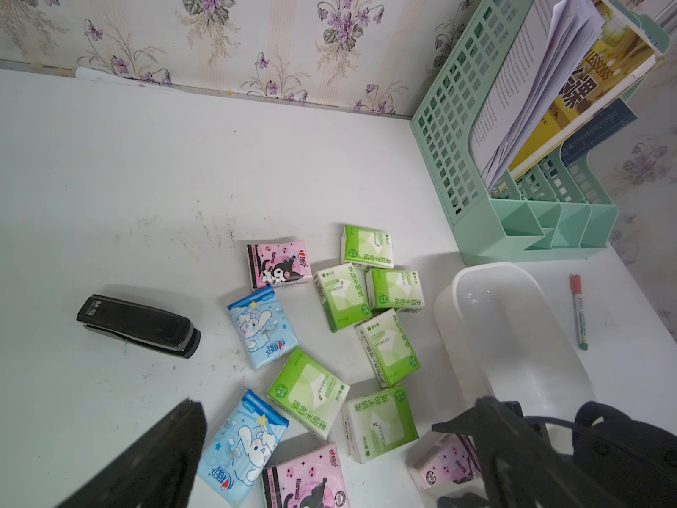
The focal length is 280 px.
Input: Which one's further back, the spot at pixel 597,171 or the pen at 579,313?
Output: the spot at pixel 597,171
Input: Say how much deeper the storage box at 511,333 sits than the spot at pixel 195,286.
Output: 9.8 cm
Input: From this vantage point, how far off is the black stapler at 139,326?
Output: 26.9 cm
